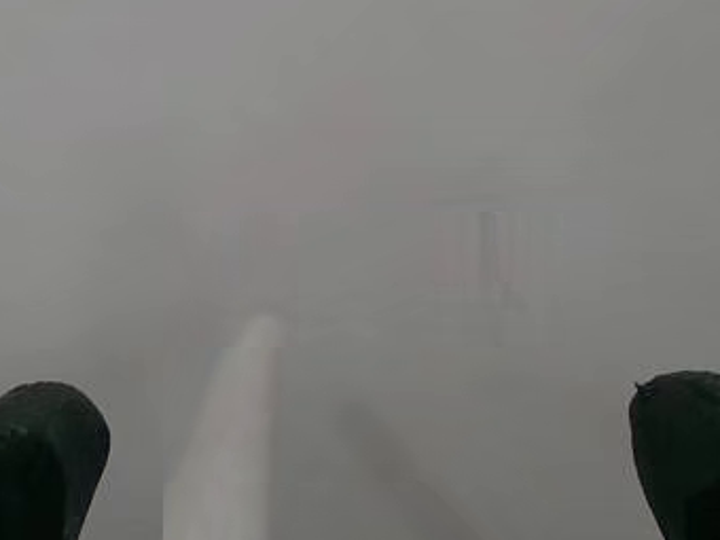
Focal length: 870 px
What's the z-distance of the spot at pixel x=706, y=490 from the camera?
0.084 m

the depth at the spot at pixel x=58, y=428?
0.085 m

Work out how far the spot at pixel x=58, y=517 is from the camera's viewpoint.
0.082 m

Checking: how far is the spot at pixel x=58, y=458 from my camera right now?
0.083 m

